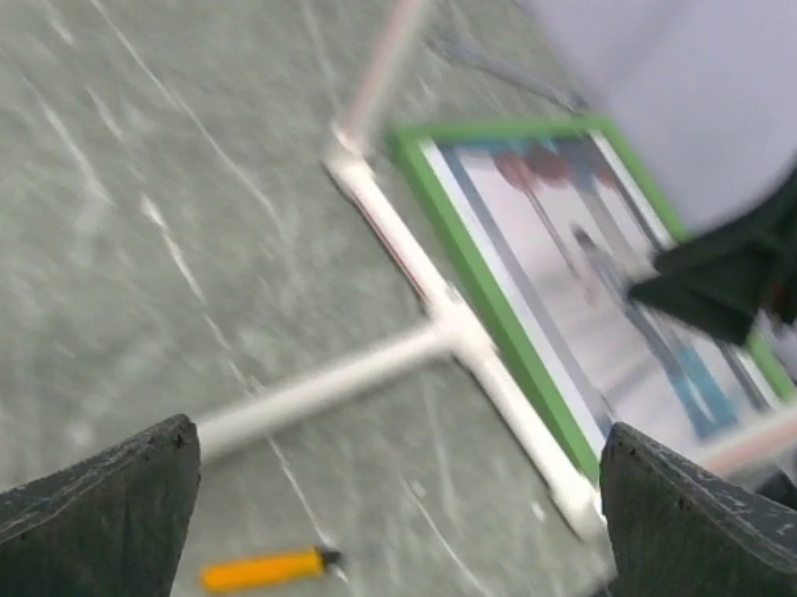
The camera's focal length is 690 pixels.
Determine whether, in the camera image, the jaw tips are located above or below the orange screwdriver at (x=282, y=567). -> In the camera image, the jaw tips are above the orange screwdriver at (x=282, y=567).
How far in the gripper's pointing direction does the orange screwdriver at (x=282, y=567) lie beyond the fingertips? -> The orange screwdriver at (x=282, y=567): 8.3 cm.
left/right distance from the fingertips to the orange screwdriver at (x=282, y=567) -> 8.5 cm to the left, approximately.
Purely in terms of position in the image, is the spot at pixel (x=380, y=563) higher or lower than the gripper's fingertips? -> The spot at pixel (x=380, y=563) is lower in the image.
